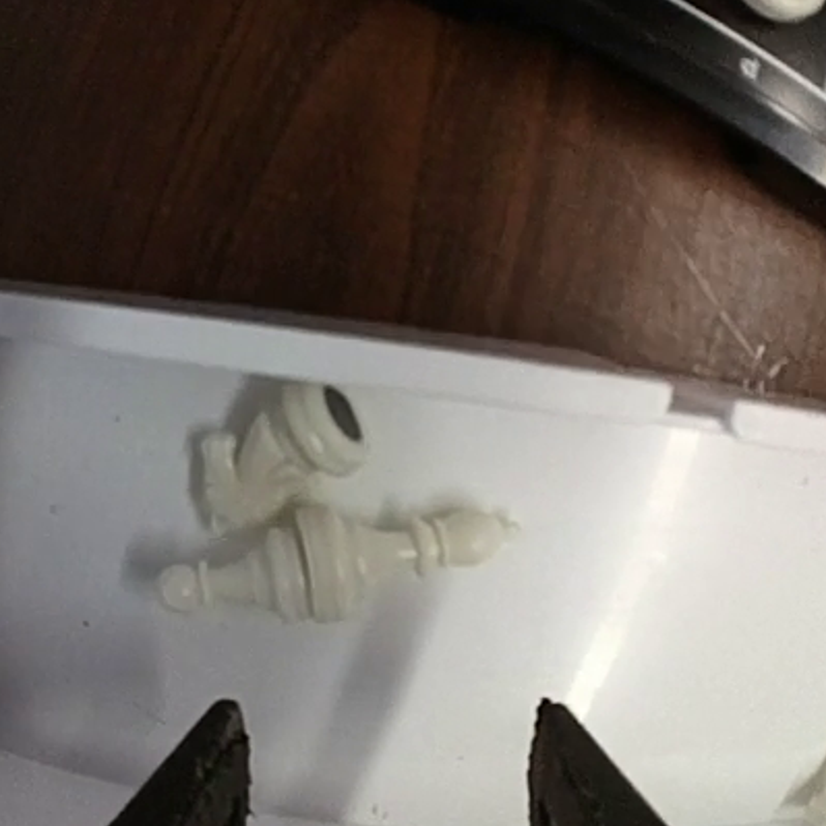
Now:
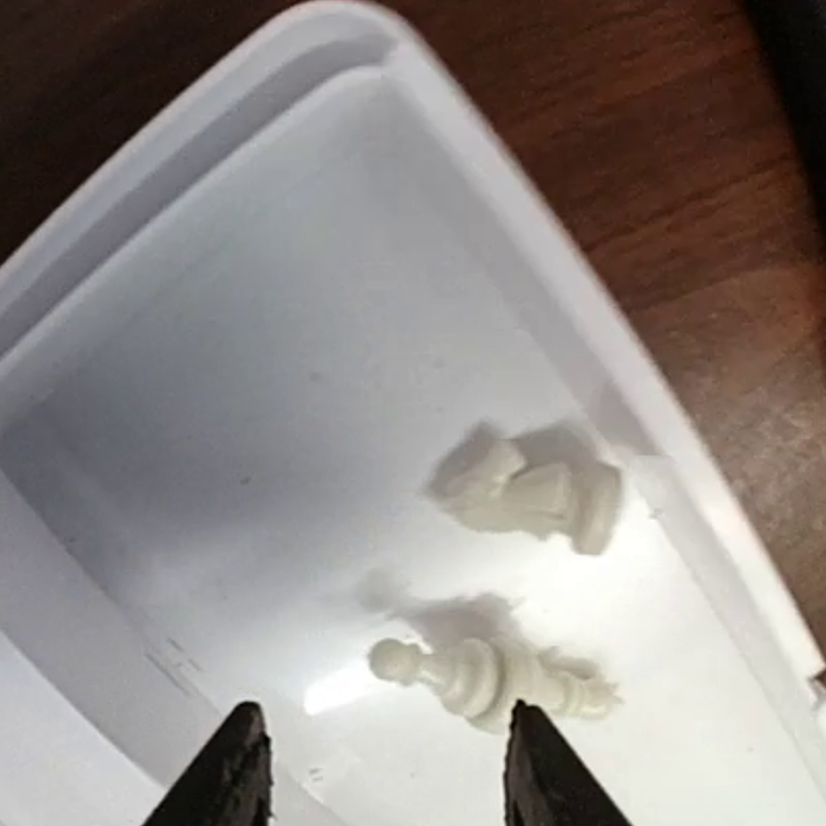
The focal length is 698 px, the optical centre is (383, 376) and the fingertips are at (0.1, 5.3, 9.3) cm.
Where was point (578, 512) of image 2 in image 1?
[294, 445]
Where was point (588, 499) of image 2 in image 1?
[291, 428]
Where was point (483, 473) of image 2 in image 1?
[212, 474]
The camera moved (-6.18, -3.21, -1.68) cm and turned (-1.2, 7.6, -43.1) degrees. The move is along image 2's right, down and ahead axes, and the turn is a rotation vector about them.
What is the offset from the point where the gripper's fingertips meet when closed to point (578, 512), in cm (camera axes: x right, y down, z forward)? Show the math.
In image 1: (294, 445)
Lens distortion: small
Without the rotation = (294, 445) rotated by (1.2, -7.6, 43.1) degrees = (188, 318)
Shift in x = 188 - 578 = -390 px
Pixels from centre = 188 - 383 = -195 px
Depth = (focal length × move right - pixels from centre × move ahead) / shift = (698 × (-6.18) - (-195) × (-1.68)) / (-390) = (-4313.64 - 327.6) / (-390) = -4641.24 / (-390) = 11.9 cm
Right of the camera ≈ 3.5 cm
Down from the camera ≈ 2.4 cm
Offset = (right, down, depth) - fingertips = (3.5, 2.4, 11.9) - (0.1, 5.3, 9.3) = (3.4, -2.9, 2.6) cm
Would closing now pinch that exact spot? no
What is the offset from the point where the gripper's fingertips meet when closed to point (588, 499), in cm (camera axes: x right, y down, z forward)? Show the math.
In image 1: (291, 428)
Lens distortion: small
Without the rotation = (291, 428) rotated by (1.2, -7.6, 43.1) degrees = (197, 303)
Shift in x = 197 - 588 = -391 px
Pixels from centre = 197 - 383 = -186 px
Depth = (focal length × move right - pixels from centre × move ahead) / shift = (698 × (-6.18) - (-186) × (-1.68)) / (-391) = (-4313.64 - 312.48) / (-391) = -4626.12 / (-391) = 11.8 cm
Right of the camera ≈ 3.6 cm
Down from the camera ≈ 2.2 cm
Offset = (right, down, depth) - fingertips = (3.6, 2.2, 11.8) - (0.1, 5.3, 9.3) = (3.5, -3.1, 2.5) cm
Would closing now pinch that exact spot? no
